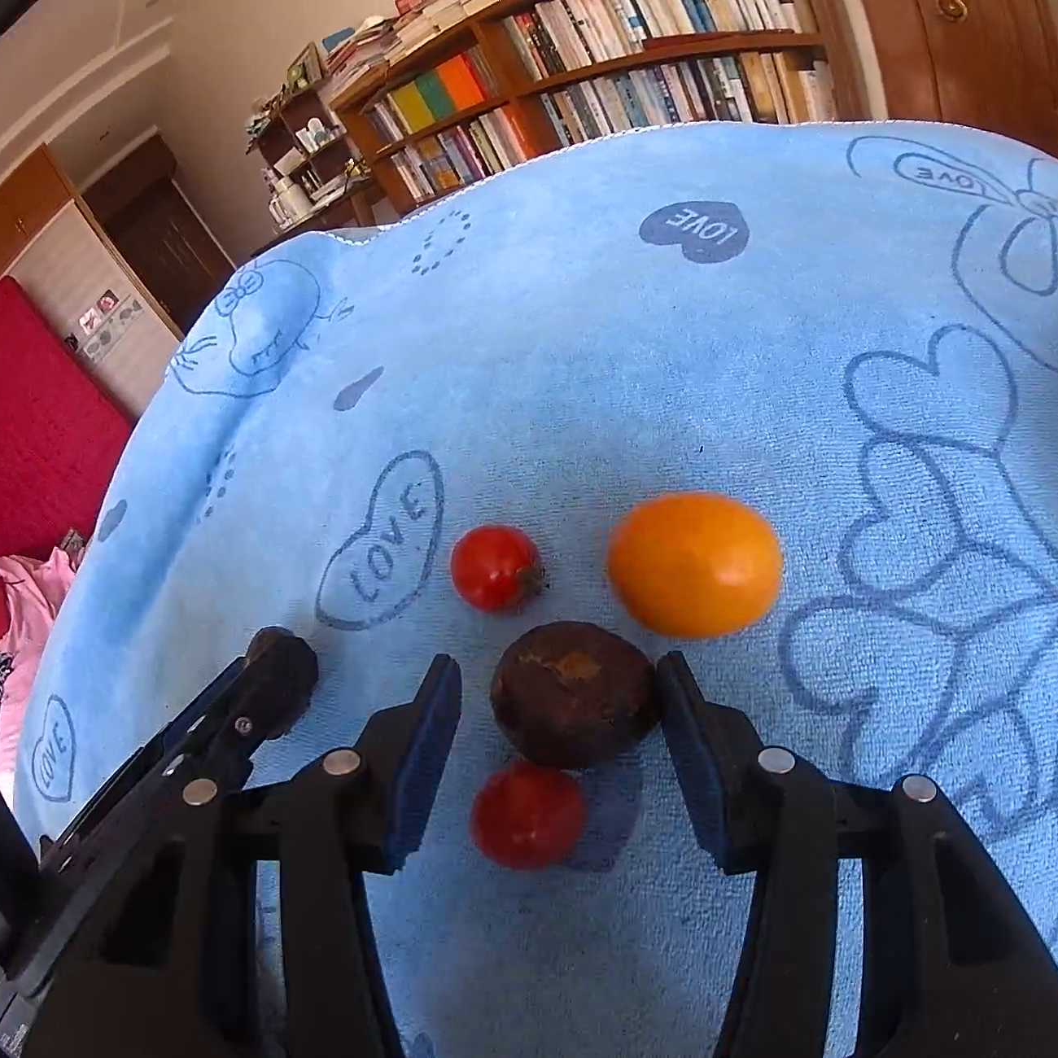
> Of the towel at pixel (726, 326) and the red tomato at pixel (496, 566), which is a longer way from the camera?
the towel
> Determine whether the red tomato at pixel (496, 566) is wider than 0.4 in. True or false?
true
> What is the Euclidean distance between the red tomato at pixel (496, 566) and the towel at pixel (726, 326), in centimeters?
roughly 13.2 cm
